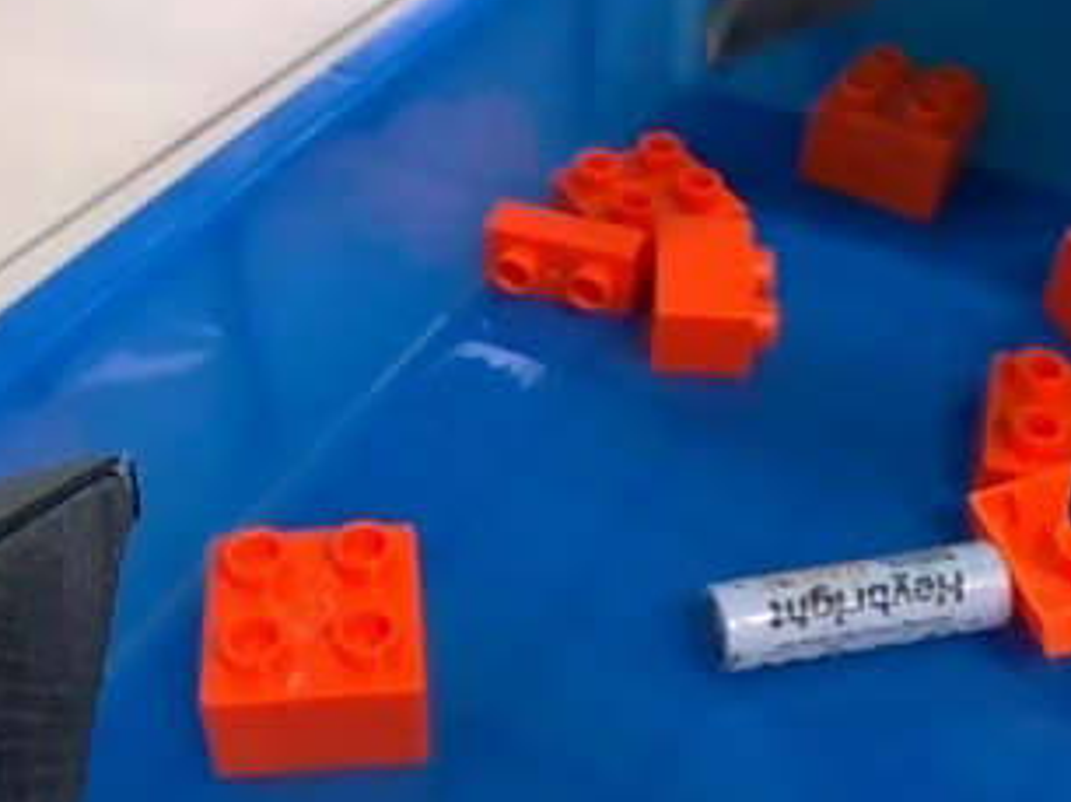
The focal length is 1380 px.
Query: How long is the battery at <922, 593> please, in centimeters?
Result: Approximately 5 cm.
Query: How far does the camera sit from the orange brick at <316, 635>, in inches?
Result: 8 in or so.
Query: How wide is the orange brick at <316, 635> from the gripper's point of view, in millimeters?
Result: The orange brick at <316, 635>: about 31 mm.
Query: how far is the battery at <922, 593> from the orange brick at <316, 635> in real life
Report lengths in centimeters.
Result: roughly 9 cm
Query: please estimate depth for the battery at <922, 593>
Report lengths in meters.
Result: That's 0.21 m.
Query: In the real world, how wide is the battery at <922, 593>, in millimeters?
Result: Around 14 mm across.
